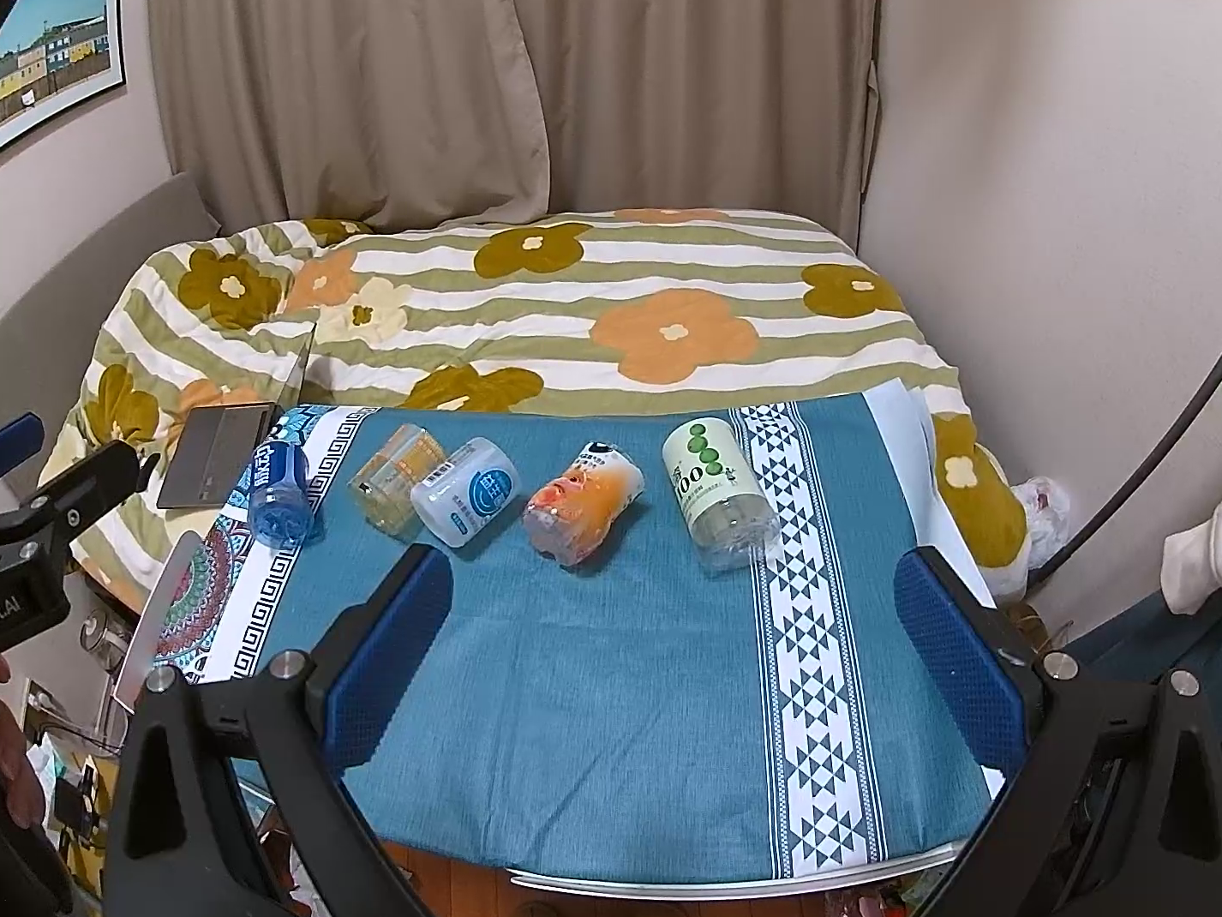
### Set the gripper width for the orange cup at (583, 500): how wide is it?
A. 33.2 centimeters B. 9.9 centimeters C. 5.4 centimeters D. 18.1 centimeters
C. 5.4 centimeters

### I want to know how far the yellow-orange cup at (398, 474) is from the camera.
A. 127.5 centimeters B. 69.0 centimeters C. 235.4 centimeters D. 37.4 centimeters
D. 37.4 centimeters

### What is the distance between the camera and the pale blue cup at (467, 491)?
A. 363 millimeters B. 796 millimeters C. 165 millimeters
A. 363 millimeters

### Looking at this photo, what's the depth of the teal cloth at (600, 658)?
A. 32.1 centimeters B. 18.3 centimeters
A. 32.1 centimeters

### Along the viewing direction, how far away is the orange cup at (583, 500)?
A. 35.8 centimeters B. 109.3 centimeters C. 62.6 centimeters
A. 35.8 centimeters

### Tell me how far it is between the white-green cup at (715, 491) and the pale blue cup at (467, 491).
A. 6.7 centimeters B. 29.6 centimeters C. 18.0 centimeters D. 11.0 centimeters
C. 18.0 centimeters

